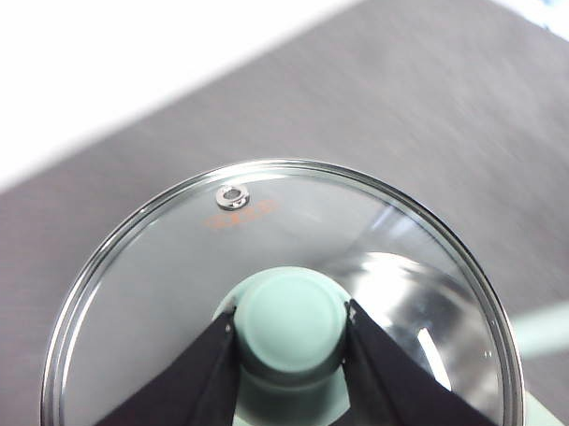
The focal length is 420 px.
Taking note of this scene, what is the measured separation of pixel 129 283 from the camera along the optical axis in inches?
6.30

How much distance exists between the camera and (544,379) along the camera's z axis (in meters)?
0.410

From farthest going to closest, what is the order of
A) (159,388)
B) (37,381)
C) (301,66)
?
(301,66) > (37,381) > (159,388)

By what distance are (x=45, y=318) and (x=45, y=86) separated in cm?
26.1

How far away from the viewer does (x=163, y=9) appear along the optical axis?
53.7 cm

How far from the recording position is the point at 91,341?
0.490 feet

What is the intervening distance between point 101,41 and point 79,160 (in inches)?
5.91

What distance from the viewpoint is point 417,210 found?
6.87 inches

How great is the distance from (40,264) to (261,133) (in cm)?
30.9

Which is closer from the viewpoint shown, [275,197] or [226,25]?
[275,197]

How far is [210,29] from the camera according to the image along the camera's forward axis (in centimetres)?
60.7

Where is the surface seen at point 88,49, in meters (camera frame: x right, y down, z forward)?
(-0.228, -0.191, 0.503)

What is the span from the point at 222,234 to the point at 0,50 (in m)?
0.416

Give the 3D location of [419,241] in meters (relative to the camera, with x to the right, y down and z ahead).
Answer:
(0.055, 0.012, 0.173)

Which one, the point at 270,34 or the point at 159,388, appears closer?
the point at 159,388

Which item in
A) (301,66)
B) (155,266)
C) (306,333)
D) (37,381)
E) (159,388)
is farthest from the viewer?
(301,66)

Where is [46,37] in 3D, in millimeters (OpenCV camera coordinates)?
(-256, -189, 464)

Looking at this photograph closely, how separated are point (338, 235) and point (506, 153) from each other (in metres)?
0.484

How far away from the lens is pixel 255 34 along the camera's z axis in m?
0.672

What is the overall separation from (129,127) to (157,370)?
1.619 ft

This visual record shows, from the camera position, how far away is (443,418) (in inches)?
2.69

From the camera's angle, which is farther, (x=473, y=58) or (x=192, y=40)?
(x=473, y=58)

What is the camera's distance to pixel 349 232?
177 mm
